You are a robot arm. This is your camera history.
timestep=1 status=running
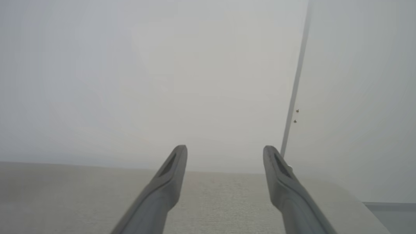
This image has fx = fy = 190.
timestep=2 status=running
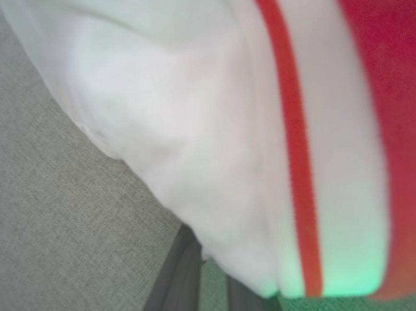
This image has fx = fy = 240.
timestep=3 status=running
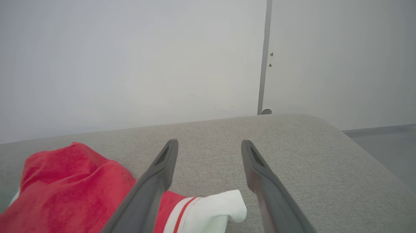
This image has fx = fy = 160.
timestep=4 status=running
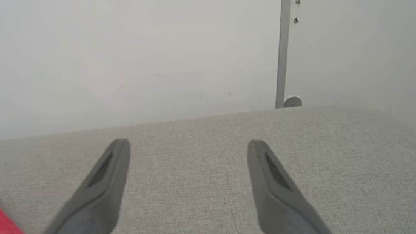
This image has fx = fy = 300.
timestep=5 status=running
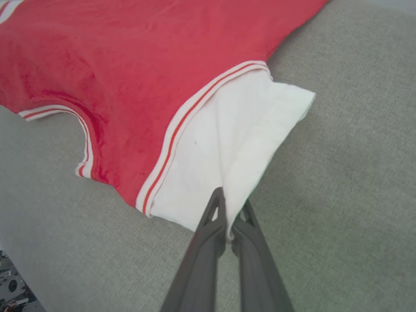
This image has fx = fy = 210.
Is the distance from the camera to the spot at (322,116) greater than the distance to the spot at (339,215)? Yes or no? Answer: yes
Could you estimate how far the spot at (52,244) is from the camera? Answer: about 22.5 cm
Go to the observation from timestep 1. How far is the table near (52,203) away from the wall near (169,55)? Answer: about 41.9 cm
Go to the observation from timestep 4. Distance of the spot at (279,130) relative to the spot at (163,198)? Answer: about 19.3 cm
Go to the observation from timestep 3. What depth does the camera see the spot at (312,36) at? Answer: about 56.8 cm
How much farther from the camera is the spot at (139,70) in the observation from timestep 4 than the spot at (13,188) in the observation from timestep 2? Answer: 44.3 cm
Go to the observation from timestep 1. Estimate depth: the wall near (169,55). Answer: about 55.5 cm
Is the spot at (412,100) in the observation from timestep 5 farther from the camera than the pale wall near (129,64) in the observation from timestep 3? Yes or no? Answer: no
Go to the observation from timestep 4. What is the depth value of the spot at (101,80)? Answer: about 58.9 cm
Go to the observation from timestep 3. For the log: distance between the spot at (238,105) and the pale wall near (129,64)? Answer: about 39.7 cm
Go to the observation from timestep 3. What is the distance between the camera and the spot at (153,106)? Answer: about 58.9 cm
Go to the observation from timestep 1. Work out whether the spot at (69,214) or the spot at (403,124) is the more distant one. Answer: the spot at (403,124)
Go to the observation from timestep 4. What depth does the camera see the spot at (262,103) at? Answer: about 66.9 cm
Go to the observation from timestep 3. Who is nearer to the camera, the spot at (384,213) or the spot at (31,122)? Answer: the spot at (384,213)
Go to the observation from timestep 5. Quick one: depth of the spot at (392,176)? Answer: about 15.1 cm
